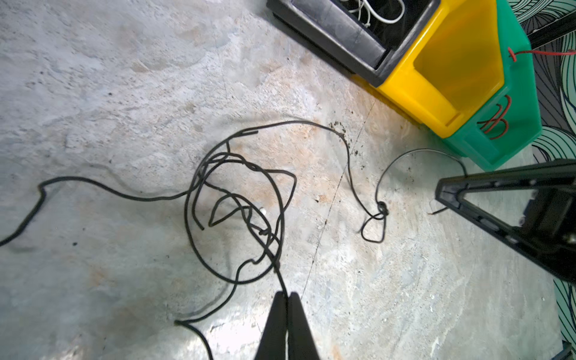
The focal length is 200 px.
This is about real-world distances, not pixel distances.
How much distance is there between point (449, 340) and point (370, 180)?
209 mm

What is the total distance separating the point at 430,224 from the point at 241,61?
27.2 centimetres

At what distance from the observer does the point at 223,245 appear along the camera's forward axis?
0.134m

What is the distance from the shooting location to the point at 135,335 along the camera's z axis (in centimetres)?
10.8

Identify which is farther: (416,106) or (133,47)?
(416,106)

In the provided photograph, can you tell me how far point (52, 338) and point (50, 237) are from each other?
4.4cm

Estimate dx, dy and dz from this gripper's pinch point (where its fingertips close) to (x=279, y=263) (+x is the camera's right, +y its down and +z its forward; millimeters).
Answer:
(-2, 4, 57)

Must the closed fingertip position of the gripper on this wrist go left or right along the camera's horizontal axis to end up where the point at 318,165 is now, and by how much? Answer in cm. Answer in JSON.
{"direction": "right", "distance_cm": 3.2}

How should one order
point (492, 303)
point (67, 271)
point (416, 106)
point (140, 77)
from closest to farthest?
point (67, 271)
point (140, 77)
point (416, 106)
point (492, 303)

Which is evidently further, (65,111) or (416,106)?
(416,106)

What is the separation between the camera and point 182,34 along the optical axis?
139mm

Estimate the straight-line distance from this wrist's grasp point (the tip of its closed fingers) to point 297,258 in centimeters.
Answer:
6.6

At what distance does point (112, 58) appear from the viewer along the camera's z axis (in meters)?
0.119

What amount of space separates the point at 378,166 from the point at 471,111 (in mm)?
118

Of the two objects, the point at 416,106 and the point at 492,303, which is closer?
the point at 416,106

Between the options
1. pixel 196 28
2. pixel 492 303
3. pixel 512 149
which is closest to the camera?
pixel 196 28

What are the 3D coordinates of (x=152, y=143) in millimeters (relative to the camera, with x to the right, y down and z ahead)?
(-79, -24, 123)

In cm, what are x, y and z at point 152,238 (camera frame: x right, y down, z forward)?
(-7.5, 2.8, 11.7)

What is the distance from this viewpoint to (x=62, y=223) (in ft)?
0.328

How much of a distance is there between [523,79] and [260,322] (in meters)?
0.440

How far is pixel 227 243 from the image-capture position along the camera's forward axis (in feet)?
0.446

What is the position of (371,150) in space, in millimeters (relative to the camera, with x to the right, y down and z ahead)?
(95, -35, 217)

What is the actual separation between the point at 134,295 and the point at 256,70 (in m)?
0.163

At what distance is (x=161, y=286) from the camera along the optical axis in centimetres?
11.6

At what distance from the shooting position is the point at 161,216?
4.72 inches

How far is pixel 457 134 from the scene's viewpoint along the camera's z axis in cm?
23.8

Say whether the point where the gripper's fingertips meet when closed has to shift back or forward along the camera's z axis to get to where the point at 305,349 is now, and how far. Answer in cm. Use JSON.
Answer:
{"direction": "back", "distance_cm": 3.2}
